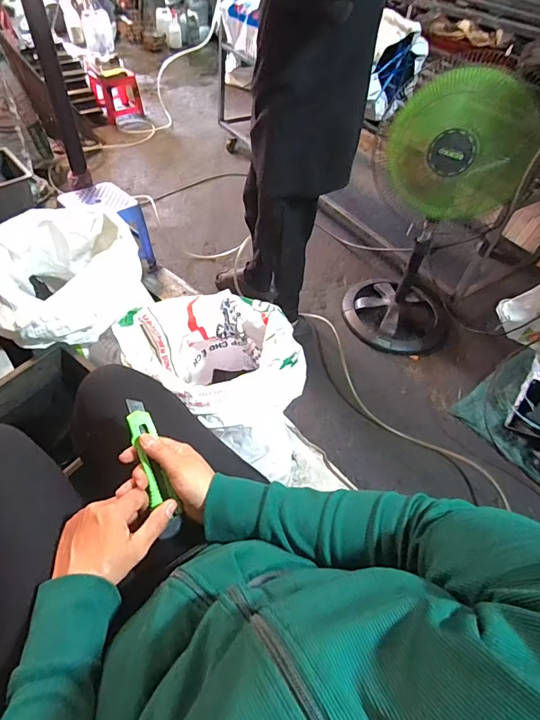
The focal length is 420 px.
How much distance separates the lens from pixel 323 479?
127.2cm

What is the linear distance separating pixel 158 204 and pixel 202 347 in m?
1.210

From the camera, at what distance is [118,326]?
2.893ft

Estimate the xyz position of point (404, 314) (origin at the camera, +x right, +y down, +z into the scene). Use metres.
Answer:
(0.504, -0.177, 1.598)

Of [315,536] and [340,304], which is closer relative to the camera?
[315,536]

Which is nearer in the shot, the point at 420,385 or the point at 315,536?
the point at 315,536

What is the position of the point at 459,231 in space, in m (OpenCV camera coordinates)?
(0.923, -0.636, 2.060)

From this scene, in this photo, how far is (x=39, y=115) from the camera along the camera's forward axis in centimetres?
201.4

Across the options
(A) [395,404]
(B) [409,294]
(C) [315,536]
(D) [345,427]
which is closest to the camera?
(C) [315,536]

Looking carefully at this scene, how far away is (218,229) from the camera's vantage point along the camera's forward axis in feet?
6.317

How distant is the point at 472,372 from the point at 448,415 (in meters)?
0.200

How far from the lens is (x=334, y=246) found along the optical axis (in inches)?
69.76

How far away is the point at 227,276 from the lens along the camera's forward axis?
1630 millimetres

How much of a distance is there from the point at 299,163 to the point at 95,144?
197.2 cm

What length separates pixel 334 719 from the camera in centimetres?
21.0

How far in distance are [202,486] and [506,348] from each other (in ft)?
4.531

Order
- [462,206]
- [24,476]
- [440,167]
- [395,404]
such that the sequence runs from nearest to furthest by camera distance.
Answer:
[24,476], [440,167], [395,404], [462,206]

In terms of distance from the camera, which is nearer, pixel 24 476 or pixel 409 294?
pixel 24 476

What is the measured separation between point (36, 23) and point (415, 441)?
170.9cm

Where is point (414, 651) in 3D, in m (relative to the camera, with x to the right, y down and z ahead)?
(0.071, 0.142, 0.221)

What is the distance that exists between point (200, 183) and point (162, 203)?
0.819 feet

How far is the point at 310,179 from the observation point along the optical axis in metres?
0.954

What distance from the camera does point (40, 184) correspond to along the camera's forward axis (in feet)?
6.060
